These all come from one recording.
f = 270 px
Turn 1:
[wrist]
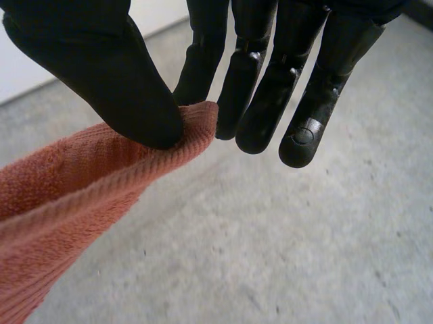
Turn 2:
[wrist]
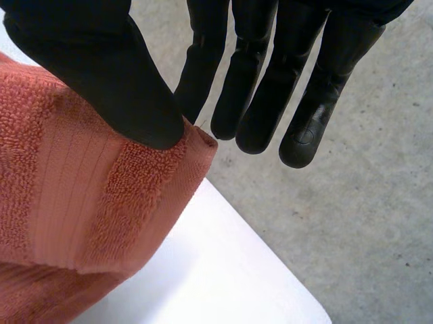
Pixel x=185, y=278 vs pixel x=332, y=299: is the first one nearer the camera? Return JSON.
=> {"answer": true}
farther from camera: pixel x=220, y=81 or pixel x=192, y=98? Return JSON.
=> {"answer": "pixel x=220, y=81"}
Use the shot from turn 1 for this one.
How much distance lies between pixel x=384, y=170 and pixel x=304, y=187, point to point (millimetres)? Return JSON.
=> {"answer_mm": 256}
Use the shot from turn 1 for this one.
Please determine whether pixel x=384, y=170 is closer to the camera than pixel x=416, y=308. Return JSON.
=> {"answer": false}
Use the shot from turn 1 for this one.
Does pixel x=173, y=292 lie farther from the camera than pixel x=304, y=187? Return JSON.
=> {"answer": false}
